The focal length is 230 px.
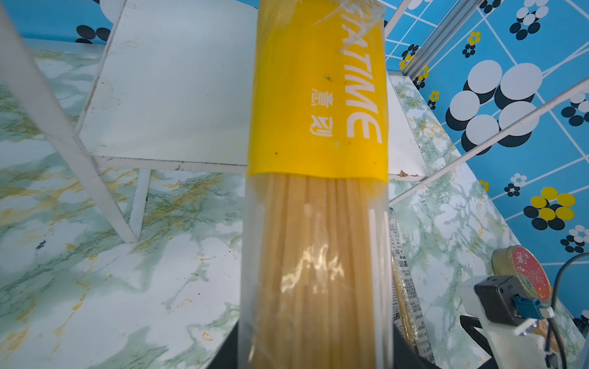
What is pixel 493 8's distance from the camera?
19.73 inches

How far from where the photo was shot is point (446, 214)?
466mm

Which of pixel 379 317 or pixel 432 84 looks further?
pixel 432 84

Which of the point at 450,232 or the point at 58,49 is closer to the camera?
the point at 58,49

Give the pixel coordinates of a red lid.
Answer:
(523,271)

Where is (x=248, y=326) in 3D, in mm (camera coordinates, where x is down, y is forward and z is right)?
(34, 64, -12)

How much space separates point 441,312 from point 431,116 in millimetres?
473

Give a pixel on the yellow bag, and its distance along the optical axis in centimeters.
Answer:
(316, 118), 8.6 centimeters

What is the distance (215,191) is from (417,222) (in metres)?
0.360

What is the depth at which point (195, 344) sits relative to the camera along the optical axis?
0.254m

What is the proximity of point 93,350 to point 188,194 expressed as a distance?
153mm

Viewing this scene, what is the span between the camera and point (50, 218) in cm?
25.7

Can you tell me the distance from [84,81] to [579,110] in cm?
88.1

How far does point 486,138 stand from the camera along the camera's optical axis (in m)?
0.577

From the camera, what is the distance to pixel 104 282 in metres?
0.251

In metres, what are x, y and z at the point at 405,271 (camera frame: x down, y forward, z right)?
(0.119, 0.336, 0.165)

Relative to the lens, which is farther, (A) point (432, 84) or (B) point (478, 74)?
(A) point (432, 84)

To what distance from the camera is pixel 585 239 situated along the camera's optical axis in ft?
1.502

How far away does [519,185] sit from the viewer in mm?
538
